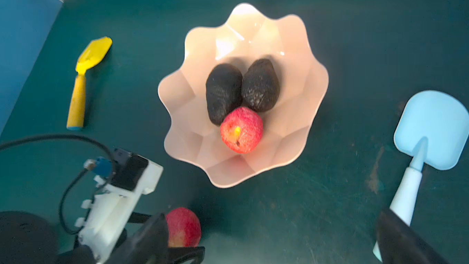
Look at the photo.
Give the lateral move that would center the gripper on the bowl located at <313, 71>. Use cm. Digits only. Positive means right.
+6.3
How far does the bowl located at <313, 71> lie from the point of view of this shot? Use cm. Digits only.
32.2
